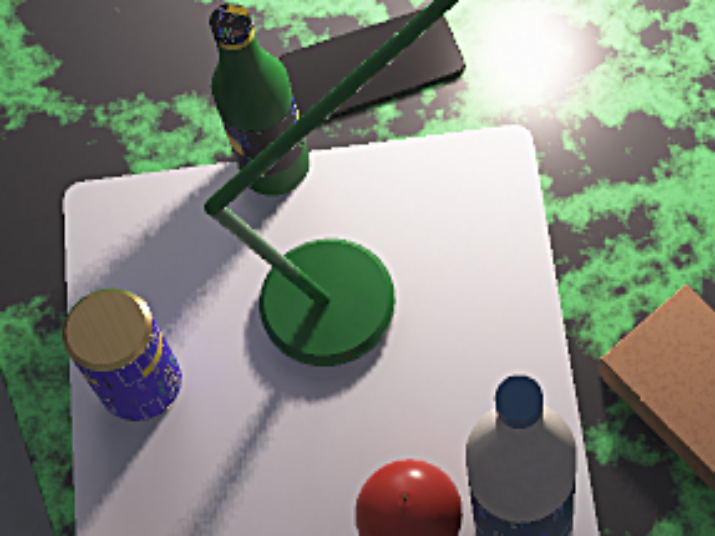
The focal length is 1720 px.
How much distance separates the camera from the can at (123,355)? No need to be exact. Answer: 1.3 meters or so.
How much distance separates the camera from the bottle at (521,479)? No need to be exact. Answer: 1.1 meters or so.
How much distance separates the camera from the surface at (178,477)? No need to be exact. Answer: 1.4 meters or so.
How much distance separates the camera from the surface at (564,519)? No need to be exact. Answer: 1.2 meters or so.
How much distance separates the camera from the surface at (275,330)? No need to be exact. Answer: 1.4 meters or so.
How much distance separates the camera from the surface at (352,43)? No need to be exact. Answer: 1.5 meters or so.
Of the two, the surface at (713,372) and the surface at (566,459), which is closest to the camera? Answer: Pretty sure it's the surface at (566,459).
please estimate depth for the surface at (711,467)
No need to be exact. Answer: Depth: 1.3 meters.
